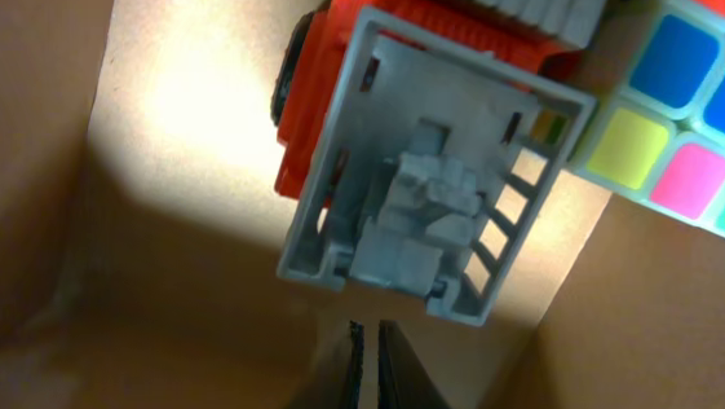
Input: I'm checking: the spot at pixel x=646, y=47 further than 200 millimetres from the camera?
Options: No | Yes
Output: No
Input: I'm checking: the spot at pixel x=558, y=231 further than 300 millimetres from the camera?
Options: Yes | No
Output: No
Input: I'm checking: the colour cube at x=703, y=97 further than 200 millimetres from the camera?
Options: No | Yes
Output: No
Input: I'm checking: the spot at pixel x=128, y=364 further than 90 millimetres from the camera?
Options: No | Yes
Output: Yes
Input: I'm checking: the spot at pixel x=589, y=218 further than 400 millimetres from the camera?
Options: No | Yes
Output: No
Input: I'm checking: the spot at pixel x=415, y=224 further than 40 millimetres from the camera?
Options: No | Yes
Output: Yes
